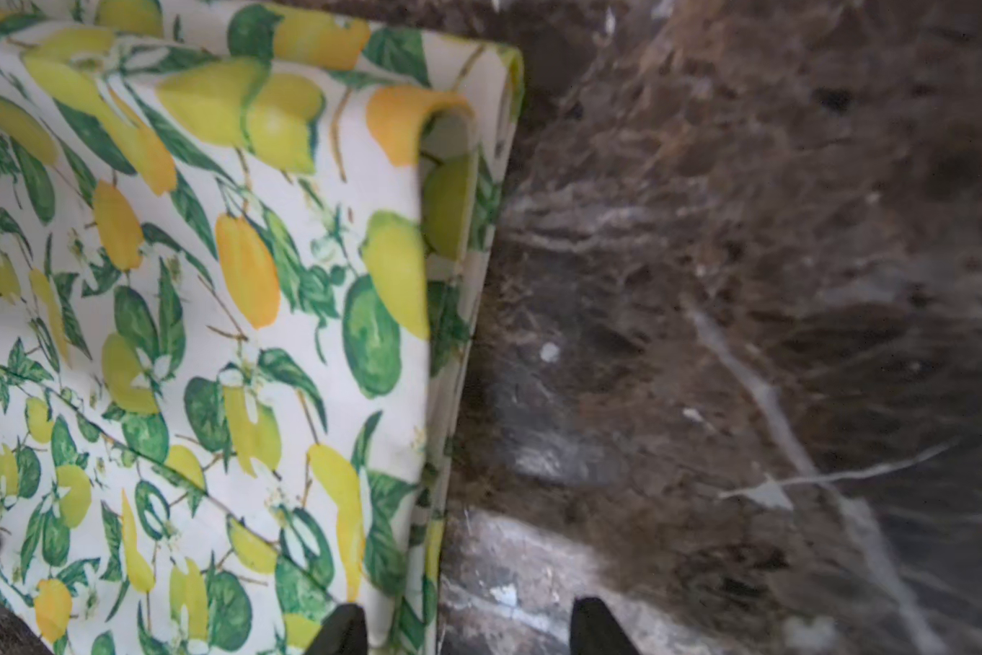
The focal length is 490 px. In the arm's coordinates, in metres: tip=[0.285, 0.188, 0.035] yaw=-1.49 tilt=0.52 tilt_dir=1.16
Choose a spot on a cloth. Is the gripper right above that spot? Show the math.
Cloth: pixel (189, 184)
Spot straight below the gripper: (510, 557)
Gap right in the image ≈ -0.066 m
Gap up in the image ≈ 0.080 m
Image right, in the arm's axes = (cos(yaw), sin(yaw)) = (cos(-1.49), sin(-1.49)) = (0.081, -0.997)
Image up, in the arm's axes = (-sin(yaw), cos(yaw)) = (0.997, 0.081)
Move = gap right × image right + gap up × image up = -0.066 × (0.081, -0.997) + 0.080 × (0.997, 0.081) = (0.074, 0.072) m
Target = tip + move = (0.285, 0.188) + (0.074, 0.072) = (0.359, 0.260) m
Length of the move = √(0.074² + 0.072²) = 0.103 m
Lined up (within 0.02 m)? 0.103 ≥ 0.02, so no
